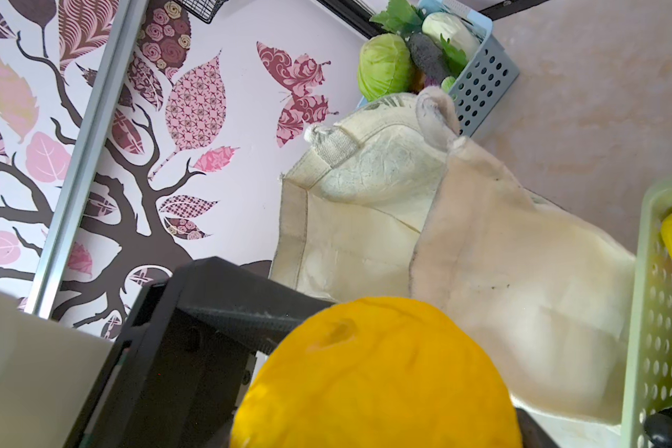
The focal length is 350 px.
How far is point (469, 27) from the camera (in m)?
0.503
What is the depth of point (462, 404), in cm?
7.2
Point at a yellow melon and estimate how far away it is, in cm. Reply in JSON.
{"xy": [379, 430], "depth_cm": 6.7}
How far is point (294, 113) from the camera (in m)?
0.694
